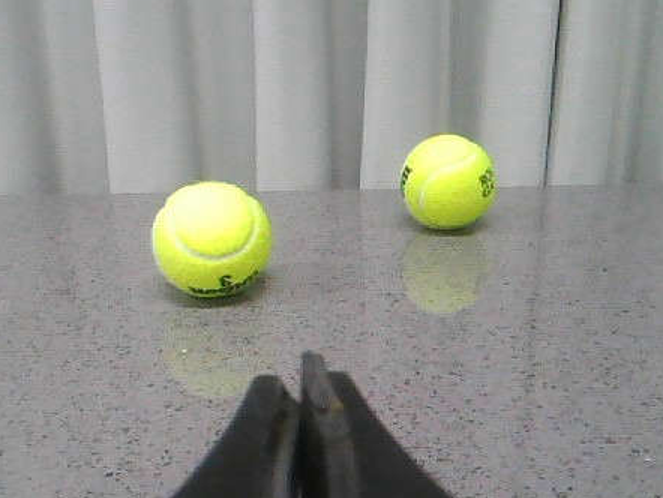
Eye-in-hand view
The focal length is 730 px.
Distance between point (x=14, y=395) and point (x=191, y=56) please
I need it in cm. Just about 39.7 cm.
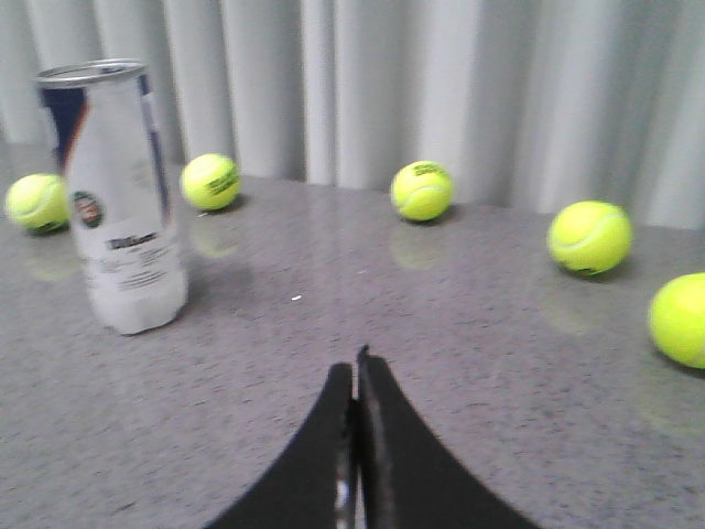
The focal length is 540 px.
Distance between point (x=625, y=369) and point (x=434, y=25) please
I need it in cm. Just about 41.3 cm.
